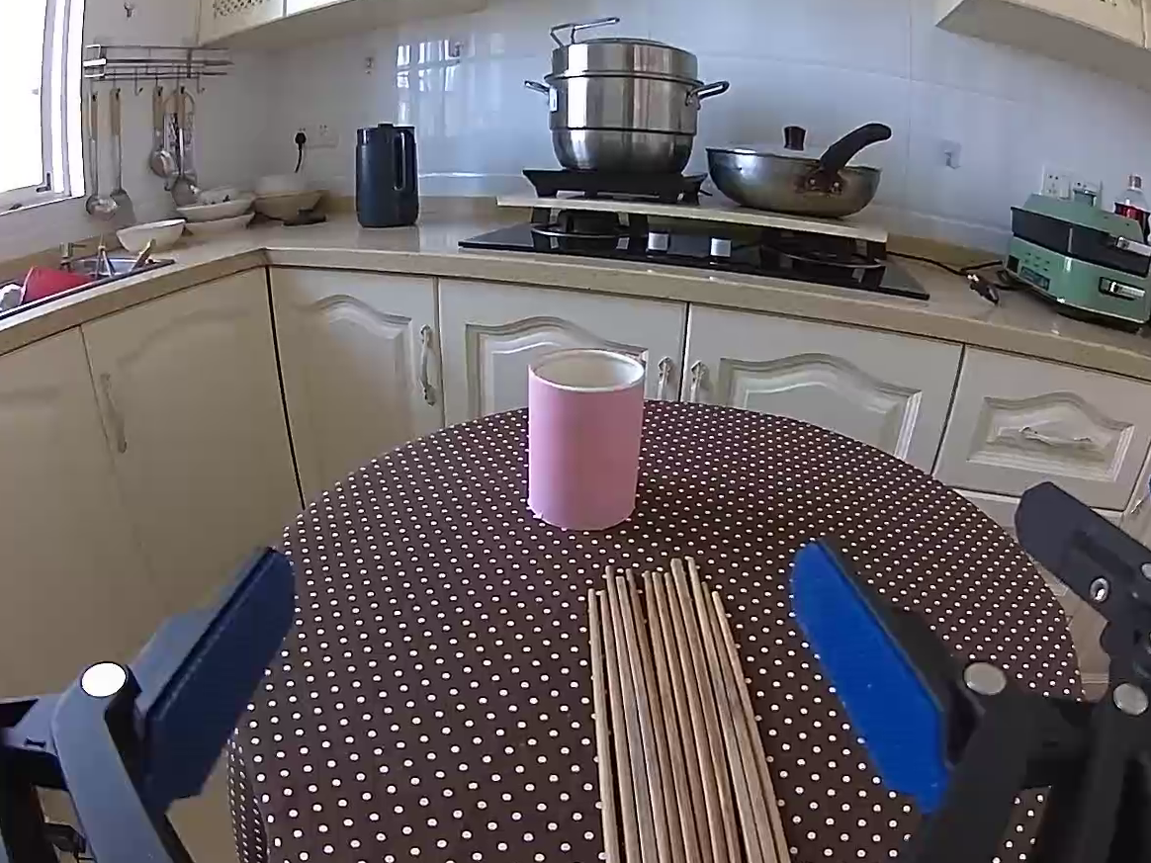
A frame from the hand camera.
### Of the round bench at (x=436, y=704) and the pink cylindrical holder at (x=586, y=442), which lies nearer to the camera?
round bench

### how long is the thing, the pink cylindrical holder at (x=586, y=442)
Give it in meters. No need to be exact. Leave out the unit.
0.14

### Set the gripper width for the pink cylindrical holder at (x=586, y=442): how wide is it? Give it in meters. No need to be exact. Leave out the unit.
0.08

